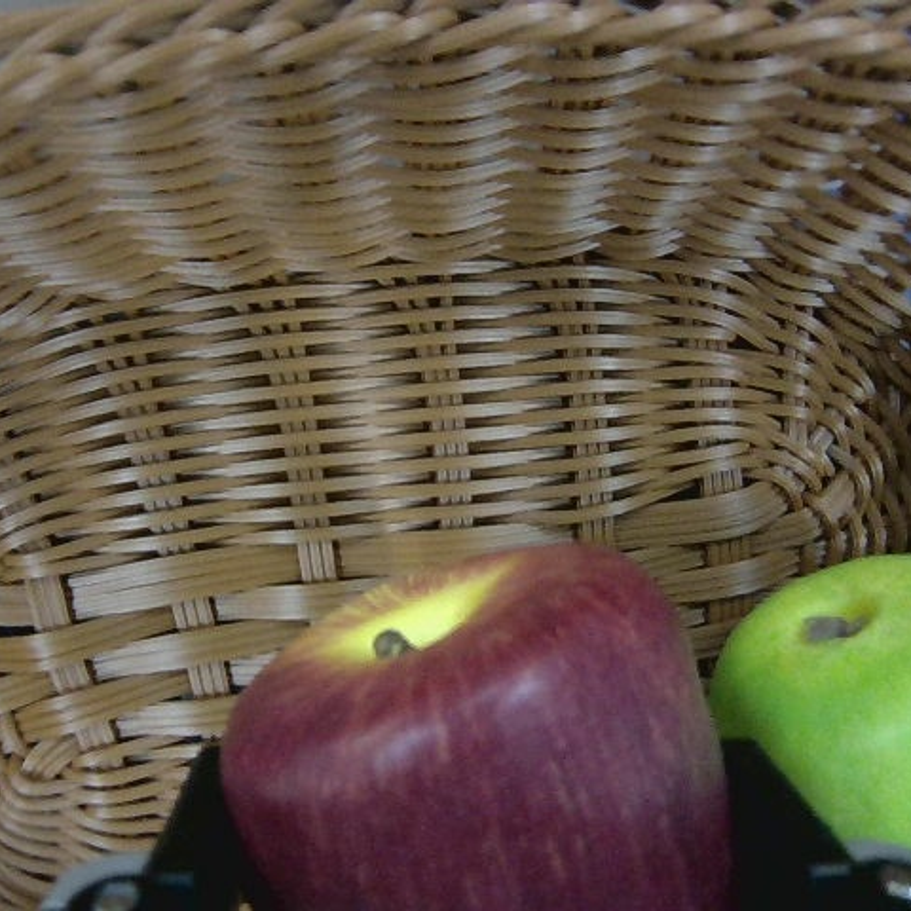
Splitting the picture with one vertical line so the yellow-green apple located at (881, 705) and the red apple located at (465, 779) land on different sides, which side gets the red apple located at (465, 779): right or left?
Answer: left
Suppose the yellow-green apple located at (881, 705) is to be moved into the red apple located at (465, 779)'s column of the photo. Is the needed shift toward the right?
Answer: no
